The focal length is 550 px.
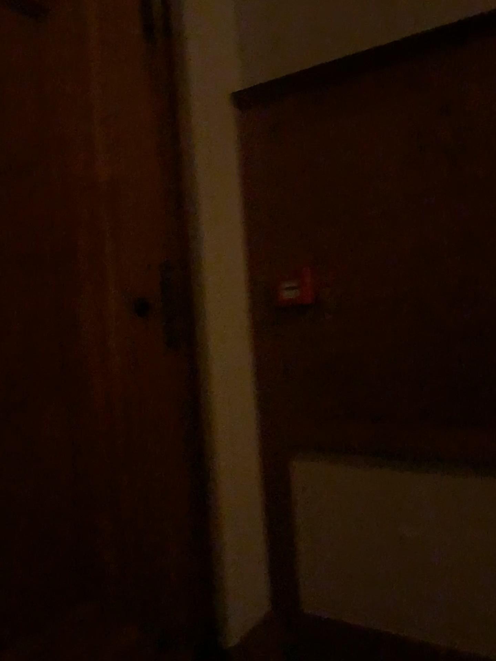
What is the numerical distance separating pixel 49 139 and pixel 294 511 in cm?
157

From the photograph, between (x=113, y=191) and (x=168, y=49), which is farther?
(x=168, y=49)

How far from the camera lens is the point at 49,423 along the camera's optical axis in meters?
1.51

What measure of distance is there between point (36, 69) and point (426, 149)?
120cm

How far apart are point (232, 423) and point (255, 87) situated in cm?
130

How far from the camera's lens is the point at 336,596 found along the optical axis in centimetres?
207

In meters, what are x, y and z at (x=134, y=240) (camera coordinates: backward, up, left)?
(-1.83, 0.28, 0.37)

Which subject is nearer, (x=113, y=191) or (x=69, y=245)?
(x=69, y=245)

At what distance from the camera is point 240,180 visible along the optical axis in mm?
2150

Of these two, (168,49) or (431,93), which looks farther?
(168,49)

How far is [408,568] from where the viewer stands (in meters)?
1.92

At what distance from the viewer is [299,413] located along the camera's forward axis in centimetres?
207

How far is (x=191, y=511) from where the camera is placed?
6.55 feet

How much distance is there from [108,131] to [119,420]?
911 millimetres

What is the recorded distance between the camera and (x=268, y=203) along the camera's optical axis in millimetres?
2088

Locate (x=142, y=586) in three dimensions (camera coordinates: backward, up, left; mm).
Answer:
(-1776, -850, 339)

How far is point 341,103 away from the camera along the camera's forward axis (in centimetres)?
193

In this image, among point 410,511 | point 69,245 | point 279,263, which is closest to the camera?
point 69,245

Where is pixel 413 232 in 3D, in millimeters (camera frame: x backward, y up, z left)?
(-1815, 300, -550)

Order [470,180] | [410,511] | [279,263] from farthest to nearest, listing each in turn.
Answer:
[279,263], [410,511], [470,180]

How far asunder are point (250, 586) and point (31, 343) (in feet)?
4.42

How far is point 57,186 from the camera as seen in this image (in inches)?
61.3

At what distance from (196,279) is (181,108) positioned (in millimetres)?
615
